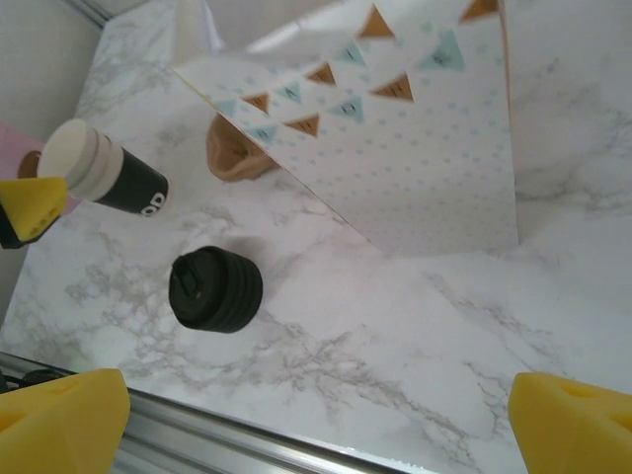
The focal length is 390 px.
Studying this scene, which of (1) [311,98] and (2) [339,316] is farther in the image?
(2) [339,316]

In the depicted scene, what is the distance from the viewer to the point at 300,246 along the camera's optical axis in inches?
16.63

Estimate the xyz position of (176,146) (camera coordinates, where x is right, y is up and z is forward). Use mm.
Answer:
(-211, 141, 585)

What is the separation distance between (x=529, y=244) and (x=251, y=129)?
25.1cm

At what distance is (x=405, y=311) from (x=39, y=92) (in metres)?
0.857

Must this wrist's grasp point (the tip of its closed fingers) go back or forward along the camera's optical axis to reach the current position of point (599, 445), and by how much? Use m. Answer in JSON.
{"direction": "back", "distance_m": 0.028}

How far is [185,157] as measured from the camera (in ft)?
1.857

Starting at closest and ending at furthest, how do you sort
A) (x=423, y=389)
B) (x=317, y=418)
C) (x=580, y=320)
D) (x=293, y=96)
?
1. (x=293, y=96)
2. (x=580, y=320)
3. (x=423, y=389)
4. (x=317, y=418)

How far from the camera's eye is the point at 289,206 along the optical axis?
0.446 metres

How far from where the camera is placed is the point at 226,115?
6.65 inches

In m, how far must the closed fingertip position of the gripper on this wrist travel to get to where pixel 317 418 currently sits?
0.293

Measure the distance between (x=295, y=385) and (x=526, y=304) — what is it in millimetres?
219

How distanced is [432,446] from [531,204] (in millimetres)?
213

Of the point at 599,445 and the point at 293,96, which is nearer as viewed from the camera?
the point at 599,445

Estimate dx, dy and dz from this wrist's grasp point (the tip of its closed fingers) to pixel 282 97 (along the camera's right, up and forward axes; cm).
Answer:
(-1.4, 9.3, 6.2)

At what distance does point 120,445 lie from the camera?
1.521 feet

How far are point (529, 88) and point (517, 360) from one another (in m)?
0.242

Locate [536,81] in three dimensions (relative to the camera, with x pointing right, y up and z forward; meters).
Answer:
(0.202, 0.145, 0.351)

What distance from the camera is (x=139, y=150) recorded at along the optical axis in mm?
631

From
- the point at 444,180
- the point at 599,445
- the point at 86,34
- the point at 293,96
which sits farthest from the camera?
the point at 86,34

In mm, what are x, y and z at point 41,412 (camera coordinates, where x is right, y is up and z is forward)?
(-49, -31, 69)

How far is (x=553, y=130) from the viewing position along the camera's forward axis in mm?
332

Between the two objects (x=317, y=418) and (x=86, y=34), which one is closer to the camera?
(x=317, y=418)

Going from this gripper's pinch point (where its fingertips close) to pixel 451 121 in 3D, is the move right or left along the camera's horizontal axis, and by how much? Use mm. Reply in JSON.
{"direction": "right", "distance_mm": 56}

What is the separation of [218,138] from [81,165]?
0.154m

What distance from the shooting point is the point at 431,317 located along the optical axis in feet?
1.099

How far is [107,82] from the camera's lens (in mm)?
759
